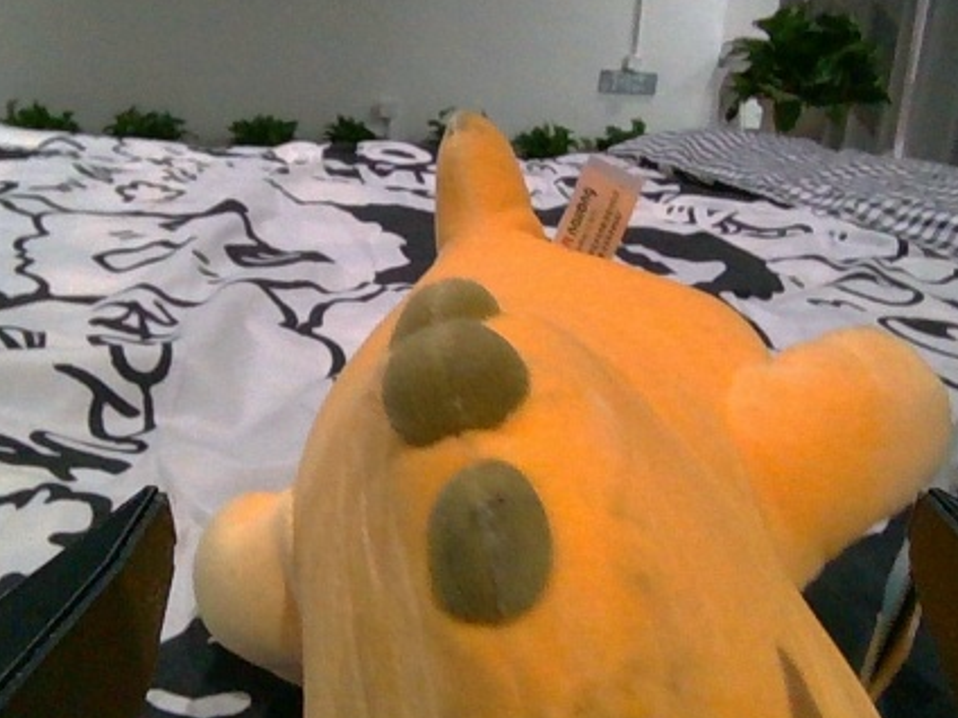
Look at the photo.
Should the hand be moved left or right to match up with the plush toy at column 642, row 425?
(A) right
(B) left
(A)
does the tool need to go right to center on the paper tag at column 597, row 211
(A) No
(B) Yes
(B)
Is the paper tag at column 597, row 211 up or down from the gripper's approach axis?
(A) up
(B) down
(B)
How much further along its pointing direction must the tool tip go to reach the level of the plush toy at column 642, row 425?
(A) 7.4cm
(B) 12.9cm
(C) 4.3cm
(C)
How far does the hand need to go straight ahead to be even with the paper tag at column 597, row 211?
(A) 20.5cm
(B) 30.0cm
(A)
